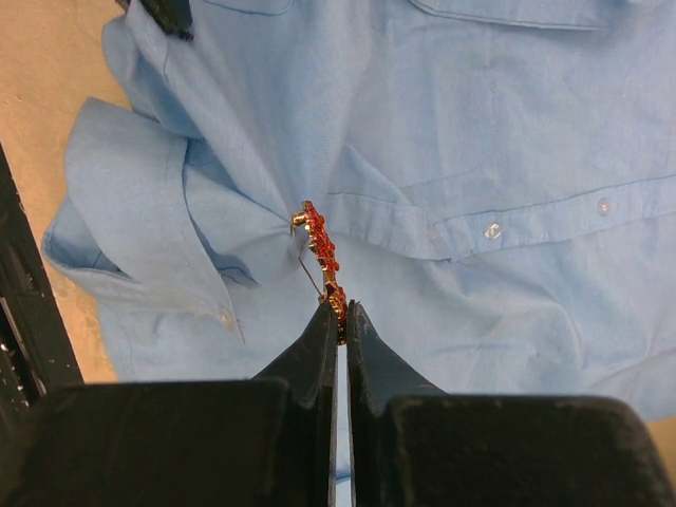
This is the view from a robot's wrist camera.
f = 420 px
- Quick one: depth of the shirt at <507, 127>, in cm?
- About 27.1 cm
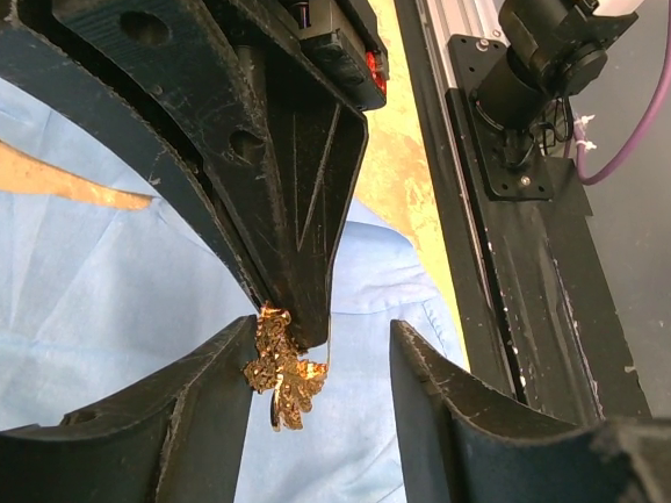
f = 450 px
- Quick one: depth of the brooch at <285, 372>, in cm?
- About 13.7 cm
